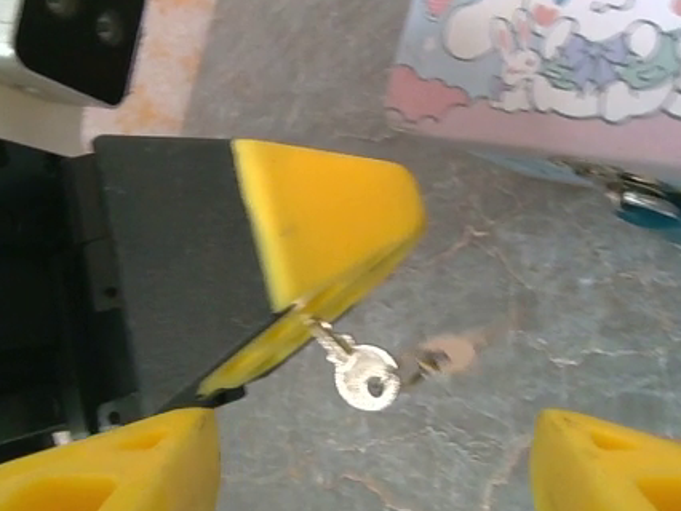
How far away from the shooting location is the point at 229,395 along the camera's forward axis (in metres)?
0.165

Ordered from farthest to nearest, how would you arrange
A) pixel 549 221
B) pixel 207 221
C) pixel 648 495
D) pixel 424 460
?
pixel 424 460 → pixel 549 221 → pixel 207 221 → pixel 648 495

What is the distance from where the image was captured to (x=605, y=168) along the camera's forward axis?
158mm

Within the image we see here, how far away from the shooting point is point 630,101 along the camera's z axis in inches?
5.72

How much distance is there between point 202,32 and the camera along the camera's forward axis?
28.10 inches

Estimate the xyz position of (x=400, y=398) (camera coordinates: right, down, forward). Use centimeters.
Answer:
(2.9, 6.8, 30.3)

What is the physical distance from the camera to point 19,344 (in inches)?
5.00

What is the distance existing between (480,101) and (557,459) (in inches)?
5.09

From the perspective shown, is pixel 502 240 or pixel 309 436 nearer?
pixel 502 240

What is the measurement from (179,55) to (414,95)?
0.558 meters

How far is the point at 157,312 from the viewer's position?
126mm

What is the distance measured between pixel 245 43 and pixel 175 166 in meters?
0.465

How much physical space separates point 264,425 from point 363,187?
30.1 centimetres

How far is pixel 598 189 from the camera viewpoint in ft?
0.764

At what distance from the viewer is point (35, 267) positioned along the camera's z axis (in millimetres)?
136

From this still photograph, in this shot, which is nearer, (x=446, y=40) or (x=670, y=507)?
(x=670, y=507)

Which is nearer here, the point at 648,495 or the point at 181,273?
the point at 648,495

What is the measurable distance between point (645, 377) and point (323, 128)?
0.264 metres

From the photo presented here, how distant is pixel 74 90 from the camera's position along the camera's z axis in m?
0.160

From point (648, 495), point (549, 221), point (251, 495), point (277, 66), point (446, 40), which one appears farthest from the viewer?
point (277, 66)

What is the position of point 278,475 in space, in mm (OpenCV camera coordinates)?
(-35, 127, 377)

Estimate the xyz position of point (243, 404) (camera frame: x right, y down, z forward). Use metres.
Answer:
(-0.064, 0.099, 0.429)

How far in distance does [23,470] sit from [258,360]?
2.54 inches
